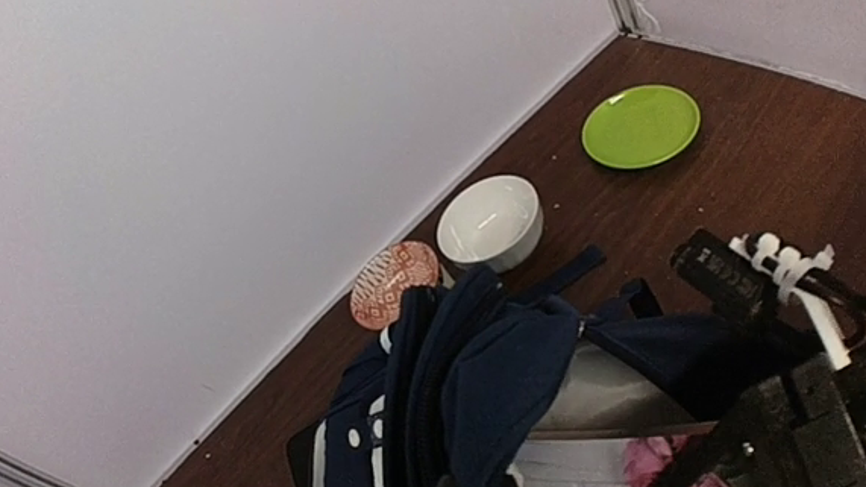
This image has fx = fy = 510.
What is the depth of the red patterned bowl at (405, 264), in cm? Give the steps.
True span ≈ 11.7 cm
Opposite edges: (354, 315), (430, 248)
Span in the image = √((430 - 354)² + (315 - 248)²) = 101 px
Distance from the camera = focal length × true span / span in the image = 510 × 11.7 / 101 = 59.1 cm
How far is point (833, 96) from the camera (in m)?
0.499
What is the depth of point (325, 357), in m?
0.629
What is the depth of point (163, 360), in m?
0.591
